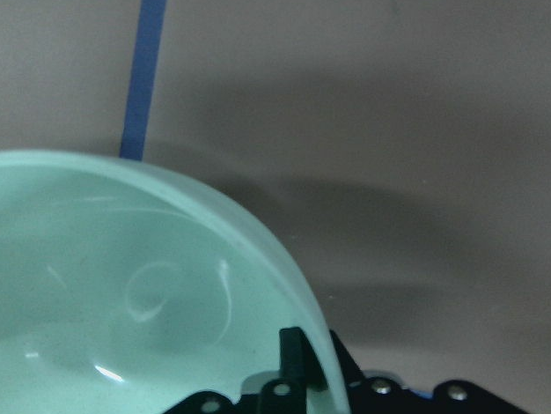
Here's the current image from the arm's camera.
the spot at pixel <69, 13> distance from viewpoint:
16.1 cm
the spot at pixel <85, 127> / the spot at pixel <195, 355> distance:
10.5 cm
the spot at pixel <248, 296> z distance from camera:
16.5 cm
